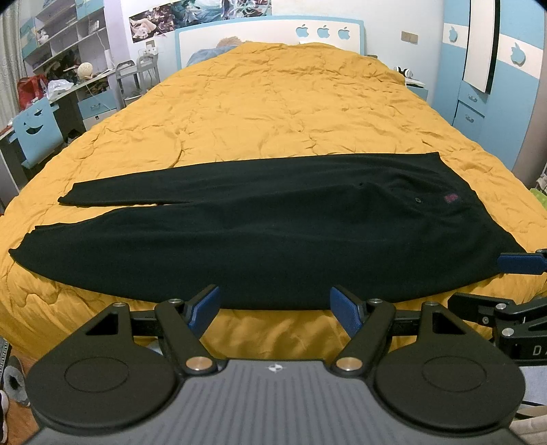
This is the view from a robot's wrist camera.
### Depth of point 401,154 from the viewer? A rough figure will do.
I'd estimate 0.54 metres.

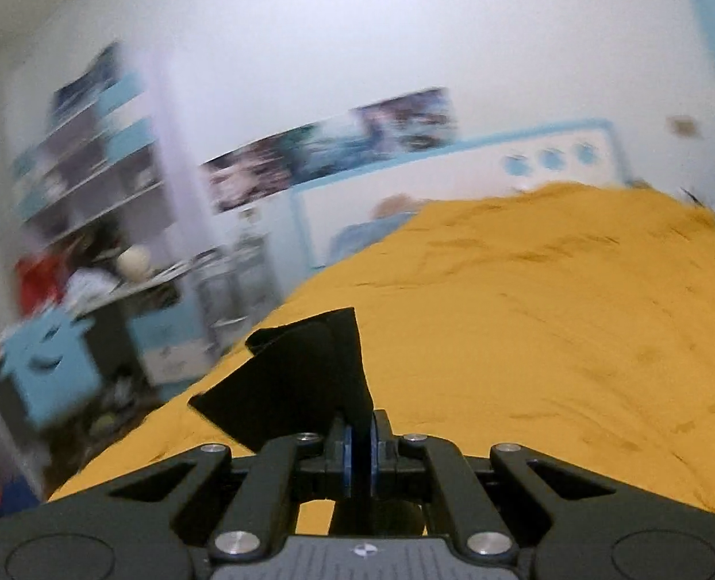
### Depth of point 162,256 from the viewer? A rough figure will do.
I'd estimate 2.11 metres.

